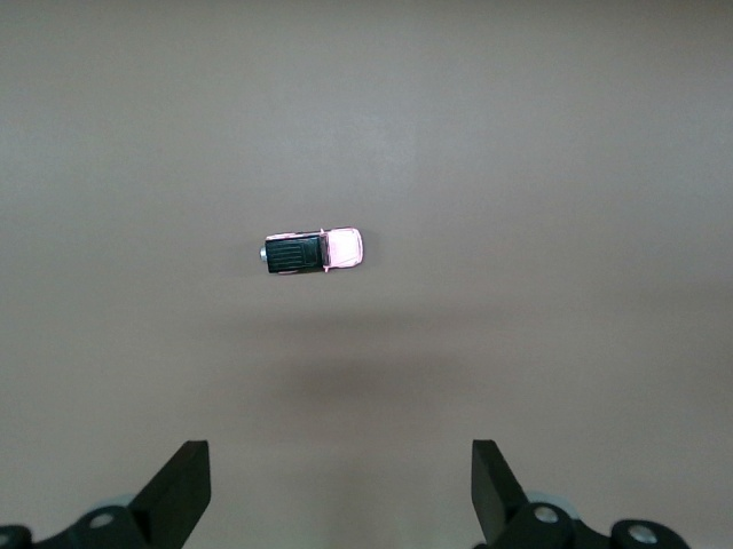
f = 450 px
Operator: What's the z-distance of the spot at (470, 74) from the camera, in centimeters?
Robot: 57.6 centimeters.
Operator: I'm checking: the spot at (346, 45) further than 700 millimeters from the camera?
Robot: No.
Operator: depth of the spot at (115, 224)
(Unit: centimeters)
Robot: 60.4 centimeters.
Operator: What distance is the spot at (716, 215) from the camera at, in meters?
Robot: 0.603 meters.
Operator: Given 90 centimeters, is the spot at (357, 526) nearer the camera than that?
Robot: Yes.
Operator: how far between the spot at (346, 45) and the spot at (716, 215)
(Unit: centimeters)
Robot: 55.0 centimeters.
